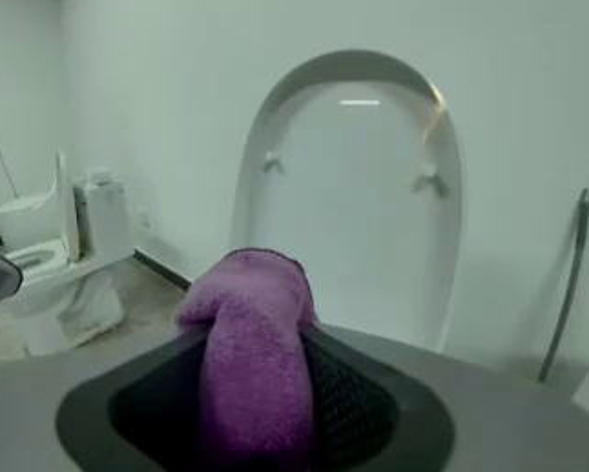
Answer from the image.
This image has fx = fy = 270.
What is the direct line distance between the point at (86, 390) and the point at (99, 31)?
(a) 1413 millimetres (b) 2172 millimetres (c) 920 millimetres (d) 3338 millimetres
b

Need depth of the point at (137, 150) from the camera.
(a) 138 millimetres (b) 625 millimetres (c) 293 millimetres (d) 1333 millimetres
d

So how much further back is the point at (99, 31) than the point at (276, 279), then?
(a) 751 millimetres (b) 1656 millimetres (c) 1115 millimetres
c

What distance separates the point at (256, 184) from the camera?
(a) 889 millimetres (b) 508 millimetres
b

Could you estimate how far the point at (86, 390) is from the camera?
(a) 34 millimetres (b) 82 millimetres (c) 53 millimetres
c

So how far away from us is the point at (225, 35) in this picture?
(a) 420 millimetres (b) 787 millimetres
b

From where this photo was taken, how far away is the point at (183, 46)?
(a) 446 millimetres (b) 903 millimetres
b

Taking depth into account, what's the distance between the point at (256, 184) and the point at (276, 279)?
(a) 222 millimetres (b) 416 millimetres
b

